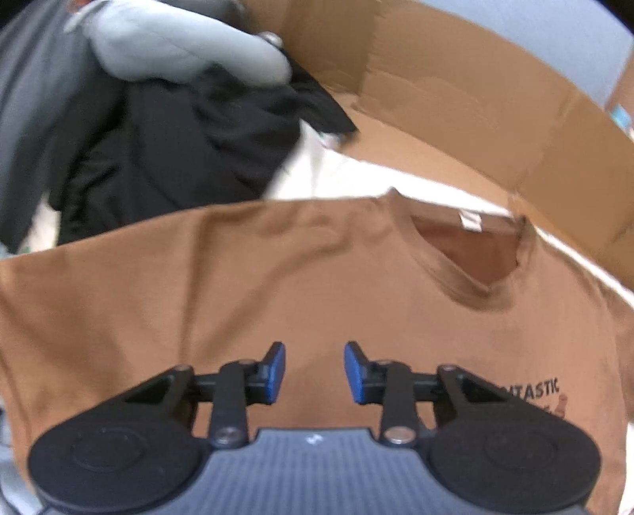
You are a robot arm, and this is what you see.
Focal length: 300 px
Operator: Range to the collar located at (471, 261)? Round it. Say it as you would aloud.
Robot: twenty-six centimetres
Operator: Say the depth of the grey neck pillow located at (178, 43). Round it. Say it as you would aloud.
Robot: seventeen centimetres
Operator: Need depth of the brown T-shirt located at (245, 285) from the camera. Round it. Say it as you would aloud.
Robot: twenty-one centimetres
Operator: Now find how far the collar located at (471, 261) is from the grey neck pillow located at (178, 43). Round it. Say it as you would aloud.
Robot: thirty-five centimetres
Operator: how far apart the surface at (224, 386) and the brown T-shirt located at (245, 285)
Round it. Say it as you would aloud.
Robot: thirteen centimetres
